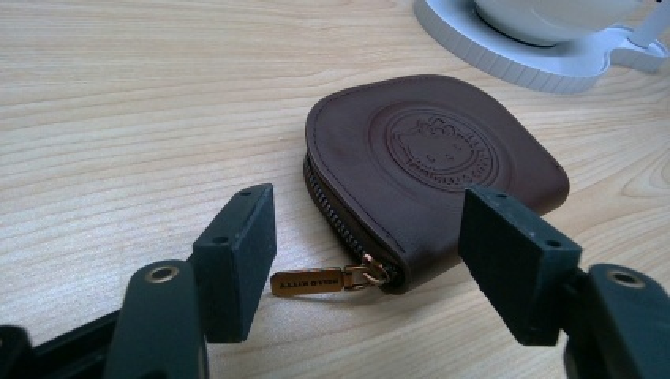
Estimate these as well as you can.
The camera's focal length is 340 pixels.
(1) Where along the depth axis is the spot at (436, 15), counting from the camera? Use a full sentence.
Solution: In this image, the depth of the spot at (436, 15) is roughly 264mm.
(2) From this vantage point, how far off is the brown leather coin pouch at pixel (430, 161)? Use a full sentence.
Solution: The brown leather coin pouch at pixel (430, 161) sits 138mm from the camera.
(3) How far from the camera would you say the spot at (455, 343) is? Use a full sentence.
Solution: By my estimate, the spot at (455, 343) is 123mm from the camera.
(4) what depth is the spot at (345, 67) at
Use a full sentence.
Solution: Along the camera's viewing axis, the spot at (345, 67) is 215mm out.
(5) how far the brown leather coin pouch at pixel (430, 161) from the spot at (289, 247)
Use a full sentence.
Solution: As the crow flies, the brown leather coin pouch at pixel (430, 161) to the spot at (289, 247) is 65mm.
